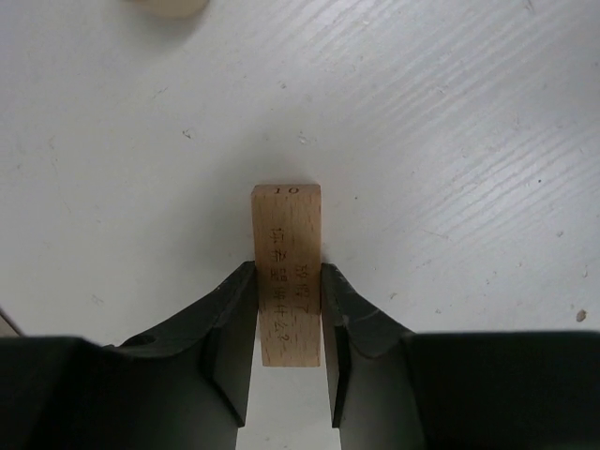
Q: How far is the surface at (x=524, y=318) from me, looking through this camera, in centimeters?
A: 15.3 cm.
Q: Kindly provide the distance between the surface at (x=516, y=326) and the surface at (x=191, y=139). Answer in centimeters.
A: 15.3 cm.
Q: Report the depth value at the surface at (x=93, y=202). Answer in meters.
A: 0.145 m.
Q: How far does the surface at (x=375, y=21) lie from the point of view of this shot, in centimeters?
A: 11.6 cm.
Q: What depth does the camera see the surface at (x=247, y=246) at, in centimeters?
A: 14.8 cm.
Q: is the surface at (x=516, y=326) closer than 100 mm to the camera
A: No.
